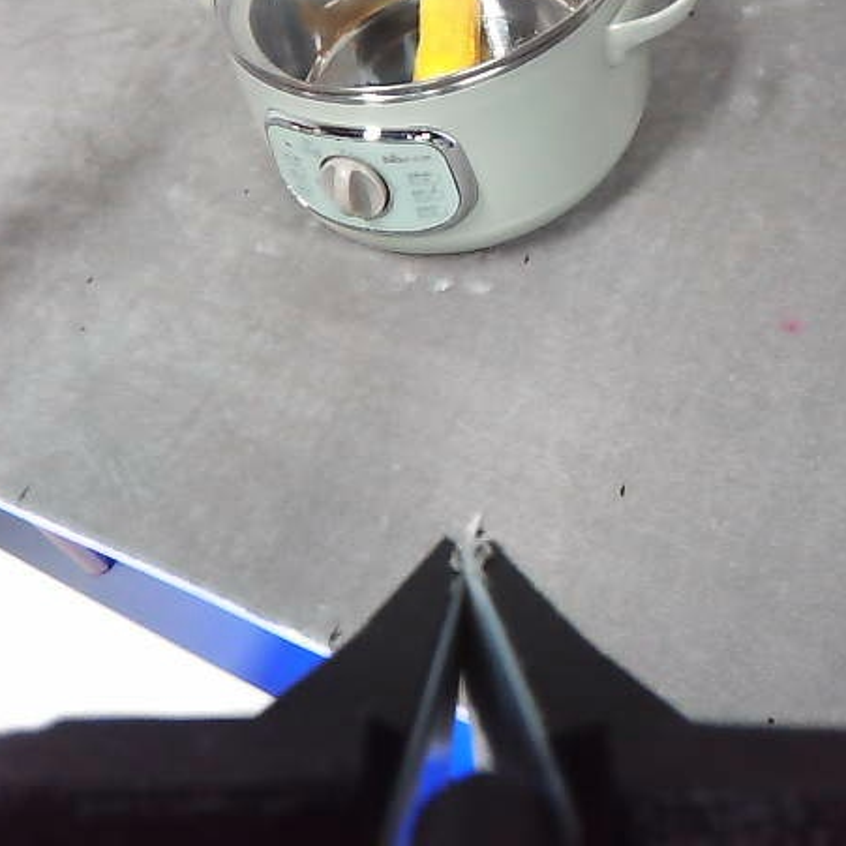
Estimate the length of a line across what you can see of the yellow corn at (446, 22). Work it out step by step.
Actual size ≈ 3.6 cm
Edges: (421, 22), (479, 22)
Size in pixels = 479 - 421 = 58 px
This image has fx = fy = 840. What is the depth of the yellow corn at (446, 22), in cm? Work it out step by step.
Distance = focal length × actual size / size in pixels = 840 × 3.6 / 58 = 52.1 cm
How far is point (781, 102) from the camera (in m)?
0.544
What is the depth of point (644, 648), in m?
0.393
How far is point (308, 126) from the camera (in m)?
0.439
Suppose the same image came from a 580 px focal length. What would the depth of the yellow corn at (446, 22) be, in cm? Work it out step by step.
Distance = focal length × actual size / size in pixels = 580 × 3.6 / 58 = 36.0 cm
